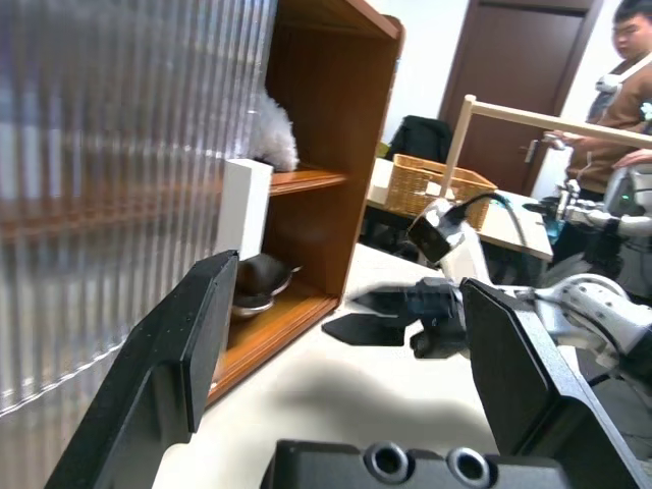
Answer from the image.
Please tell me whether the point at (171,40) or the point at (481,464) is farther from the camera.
The point at (171,40)
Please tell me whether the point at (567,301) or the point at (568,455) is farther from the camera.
The point at (567,301)
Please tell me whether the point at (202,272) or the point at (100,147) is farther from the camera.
The point at (100,147)
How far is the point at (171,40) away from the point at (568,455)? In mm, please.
Approx. 200 mm
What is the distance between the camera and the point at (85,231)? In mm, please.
Approx. 169 mm
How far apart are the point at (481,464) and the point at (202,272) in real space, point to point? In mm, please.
Approx. 66 mm
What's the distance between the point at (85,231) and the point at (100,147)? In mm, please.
Approx. 36 mm
